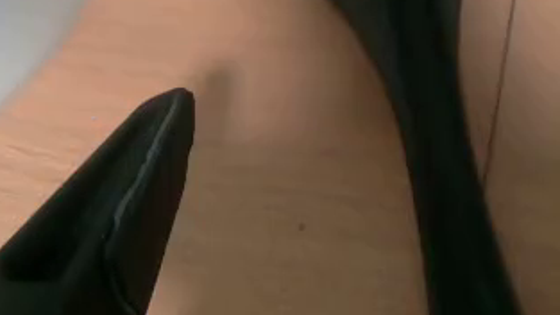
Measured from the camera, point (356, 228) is 136 mm away.
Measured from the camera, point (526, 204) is 136 mm away.
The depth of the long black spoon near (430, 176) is 134 mm.
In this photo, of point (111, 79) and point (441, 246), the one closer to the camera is point (441, 246).
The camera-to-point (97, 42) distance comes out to 169 mm.
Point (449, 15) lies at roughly 145 mm from the camera.
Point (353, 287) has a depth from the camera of 132 mm.
